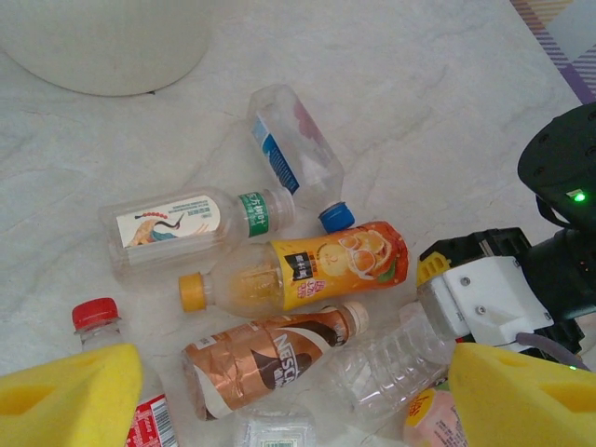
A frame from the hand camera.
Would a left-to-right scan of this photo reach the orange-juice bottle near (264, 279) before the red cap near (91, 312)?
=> no
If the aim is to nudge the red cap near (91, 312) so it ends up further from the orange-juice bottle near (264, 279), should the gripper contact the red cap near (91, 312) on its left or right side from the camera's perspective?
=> right
